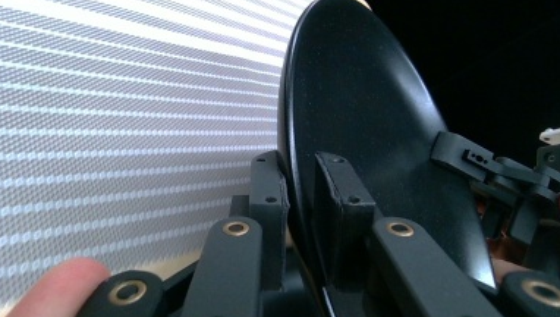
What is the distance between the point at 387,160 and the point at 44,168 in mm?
187

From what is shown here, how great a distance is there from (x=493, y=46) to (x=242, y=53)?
1074mm

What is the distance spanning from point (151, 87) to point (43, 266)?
0.12m

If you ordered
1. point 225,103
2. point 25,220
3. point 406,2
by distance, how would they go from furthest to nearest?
point 406,2
point 225,103
point 25,220

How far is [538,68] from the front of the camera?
0.98 metres

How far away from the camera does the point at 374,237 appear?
70mm

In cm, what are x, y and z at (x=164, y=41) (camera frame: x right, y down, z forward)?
(-8.5, -8.6, 23.1)

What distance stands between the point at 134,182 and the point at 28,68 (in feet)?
0.26

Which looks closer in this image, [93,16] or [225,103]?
[93,16]

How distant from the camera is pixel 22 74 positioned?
0.520ft

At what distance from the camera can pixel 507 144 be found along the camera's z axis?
1.06 meters

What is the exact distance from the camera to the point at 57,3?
0.19m

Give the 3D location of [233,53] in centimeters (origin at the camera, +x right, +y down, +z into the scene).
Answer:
(-4.1, -9.2, 28.0)

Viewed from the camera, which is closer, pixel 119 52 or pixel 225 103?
pixel 119 52

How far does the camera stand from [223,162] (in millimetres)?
224

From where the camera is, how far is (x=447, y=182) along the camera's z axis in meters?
0.23

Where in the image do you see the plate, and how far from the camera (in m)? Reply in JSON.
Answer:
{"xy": [368, 118], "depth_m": 0.196}

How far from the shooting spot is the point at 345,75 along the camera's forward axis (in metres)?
0.19
